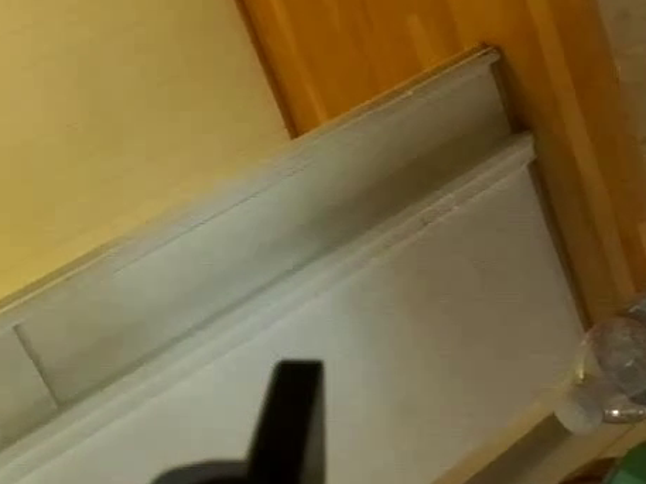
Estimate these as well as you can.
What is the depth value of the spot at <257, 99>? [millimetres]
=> It's 3133 mm away.
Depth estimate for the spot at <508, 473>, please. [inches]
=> 40.8 in.
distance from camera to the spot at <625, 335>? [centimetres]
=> The camera is 60.6 cm from the spot at <625, 335>.
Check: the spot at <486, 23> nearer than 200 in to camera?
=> Yes
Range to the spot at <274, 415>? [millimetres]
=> 137 mm from the camera.
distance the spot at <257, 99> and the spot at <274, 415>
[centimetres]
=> Roughly 303.4 cm.
